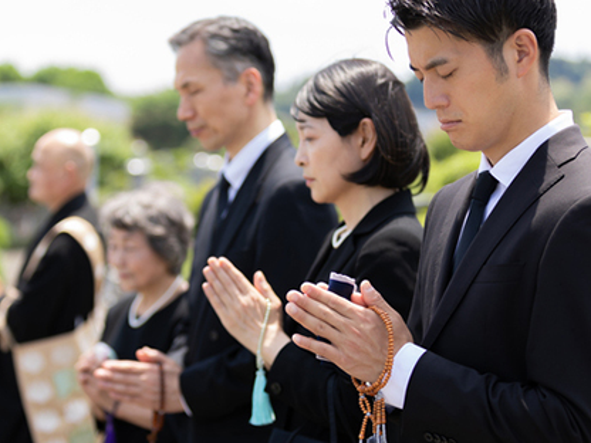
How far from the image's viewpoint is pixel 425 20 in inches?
64.5

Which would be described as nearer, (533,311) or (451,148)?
(533,311)

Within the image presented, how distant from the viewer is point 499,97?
5.31ft

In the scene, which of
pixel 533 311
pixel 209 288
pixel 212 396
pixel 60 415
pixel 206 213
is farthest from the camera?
pixel 60 415

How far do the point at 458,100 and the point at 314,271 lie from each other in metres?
0.95

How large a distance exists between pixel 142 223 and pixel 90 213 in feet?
3.84

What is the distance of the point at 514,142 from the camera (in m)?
1.68

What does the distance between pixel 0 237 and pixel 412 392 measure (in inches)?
676

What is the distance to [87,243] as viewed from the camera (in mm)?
4539

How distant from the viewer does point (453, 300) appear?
1617 mm

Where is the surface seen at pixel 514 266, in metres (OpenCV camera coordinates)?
(0.45, 0.09, 1.54)

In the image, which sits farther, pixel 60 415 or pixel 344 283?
pixel 60 415

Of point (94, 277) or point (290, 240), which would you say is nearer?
point (290, 240)

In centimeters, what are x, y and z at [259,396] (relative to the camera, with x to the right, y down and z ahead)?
(-12, 56, 234)

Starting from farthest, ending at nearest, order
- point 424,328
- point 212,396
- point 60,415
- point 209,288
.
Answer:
1. point 60,415
2. point 212,396
3. point 209,288
4. point 424,328

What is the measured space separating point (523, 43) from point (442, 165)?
44.7ft

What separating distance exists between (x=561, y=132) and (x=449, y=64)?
0.29 m

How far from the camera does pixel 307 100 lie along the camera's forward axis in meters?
2.38

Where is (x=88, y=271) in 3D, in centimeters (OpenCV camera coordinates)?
(-129, 32, 453)

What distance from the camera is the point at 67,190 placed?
4950 mm

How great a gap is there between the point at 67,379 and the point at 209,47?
2369 mm

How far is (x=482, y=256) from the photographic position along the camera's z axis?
159 centimetres

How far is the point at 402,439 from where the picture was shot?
168 cm
